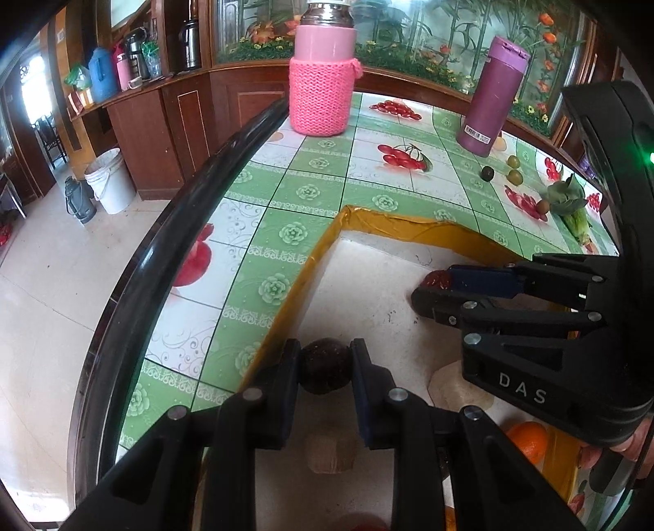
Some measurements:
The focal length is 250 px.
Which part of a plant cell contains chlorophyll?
The chloroplast

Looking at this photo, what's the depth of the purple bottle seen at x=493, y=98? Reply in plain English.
The photo places the purple bottle seen at x=493, y=98 at a depth of 22.9 cm.

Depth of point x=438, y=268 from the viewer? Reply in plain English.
Point x=438, y=268 has a depth from the camera of 16.5 cm.

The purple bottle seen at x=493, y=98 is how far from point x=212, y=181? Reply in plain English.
The real-world distance between point x=212, y=181 and the purple bottle seen at x=493, y=98 is approximately 39.3 cm.

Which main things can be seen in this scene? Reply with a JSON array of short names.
["table with green and white tablecloth", "purple bottle", "bottle in pink cover", "tray with yellow-brown rim", "black grippers", "white bucket", "wooden cabinet", "leafy green vegetable"]

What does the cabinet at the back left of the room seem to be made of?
The cabinet seems to be made of reddish-brown wood.

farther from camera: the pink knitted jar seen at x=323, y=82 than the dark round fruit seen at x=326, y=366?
Yes.

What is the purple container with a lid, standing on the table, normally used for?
Holding drinks

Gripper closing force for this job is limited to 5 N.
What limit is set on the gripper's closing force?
The gripper's closing force is limited to 5 N.

